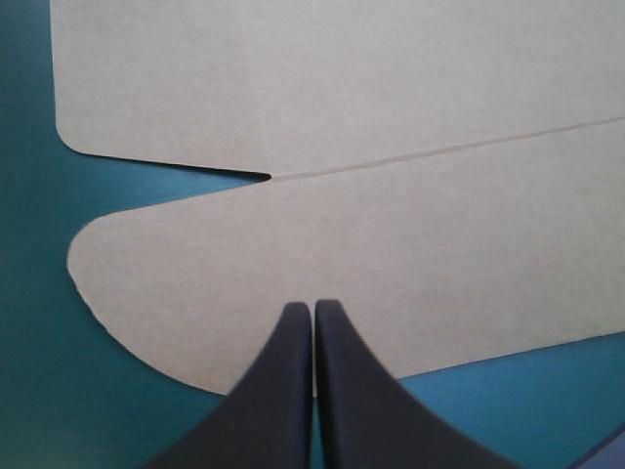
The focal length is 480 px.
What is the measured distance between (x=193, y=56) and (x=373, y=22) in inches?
3.88

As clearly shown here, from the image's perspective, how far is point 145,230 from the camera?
219 mm

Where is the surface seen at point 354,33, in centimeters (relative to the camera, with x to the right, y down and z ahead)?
(2.5, -9.6, 26.2)

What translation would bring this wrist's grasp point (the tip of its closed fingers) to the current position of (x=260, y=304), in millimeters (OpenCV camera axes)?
(-23, 10, 92)

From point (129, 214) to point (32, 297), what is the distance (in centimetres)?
5.2

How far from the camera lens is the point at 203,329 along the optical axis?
0.207 metres

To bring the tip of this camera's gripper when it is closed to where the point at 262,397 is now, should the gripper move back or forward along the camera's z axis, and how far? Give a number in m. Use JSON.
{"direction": "back", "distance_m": 0.044}

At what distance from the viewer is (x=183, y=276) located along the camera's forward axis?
214 mm

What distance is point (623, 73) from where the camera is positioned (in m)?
0.264

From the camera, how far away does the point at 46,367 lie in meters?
0.199

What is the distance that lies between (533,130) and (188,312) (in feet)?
0.628

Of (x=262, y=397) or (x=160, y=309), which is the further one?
(x=160, y=309)

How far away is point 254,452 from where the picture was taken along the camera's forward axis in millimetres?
61

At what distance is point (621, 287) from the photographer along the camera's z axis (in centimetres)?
22.5

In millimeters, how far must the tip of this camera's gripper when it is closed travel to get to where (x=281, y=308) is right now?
94

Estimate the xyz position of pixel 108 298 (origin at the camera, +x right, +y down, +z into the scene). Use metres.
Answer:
(-0.086, 0.038, 0.208)

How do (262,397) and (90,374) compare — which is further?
(90,374)

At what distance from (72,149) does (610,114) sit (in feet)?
0.889

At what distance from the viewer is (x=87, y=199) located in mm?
223

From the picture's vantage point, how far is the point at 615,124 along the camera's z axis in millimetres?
253

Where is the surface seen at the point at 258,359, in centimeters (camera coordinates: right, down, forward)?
(-0.9, 2.7, 8.9)

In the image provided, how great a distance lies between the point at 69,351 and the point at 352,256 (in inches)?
4.95

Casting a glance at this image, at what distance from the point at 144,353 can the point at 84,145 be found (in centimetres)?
10.2

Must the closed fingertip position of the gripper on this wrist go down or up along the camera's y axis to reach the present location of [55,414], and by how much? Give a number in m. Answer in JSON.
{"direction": "down", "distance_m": 0.049}

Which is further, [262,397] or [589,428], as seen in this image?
[589,428]
